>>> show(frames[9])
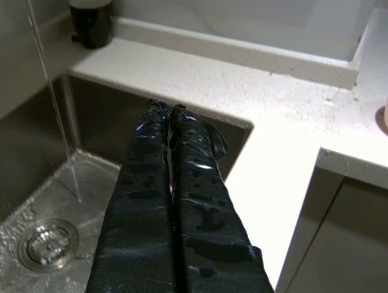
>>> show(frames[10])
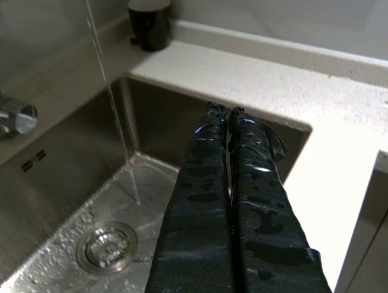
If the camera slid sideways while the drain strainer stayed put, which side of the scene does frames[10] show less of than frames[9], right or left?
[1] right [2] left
[1] right
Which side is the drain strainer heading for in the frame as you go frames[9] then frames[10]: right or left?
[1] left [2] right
[2] right
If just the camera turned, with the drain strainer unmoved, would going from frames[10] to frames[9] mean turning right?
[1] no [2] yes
[2] yes
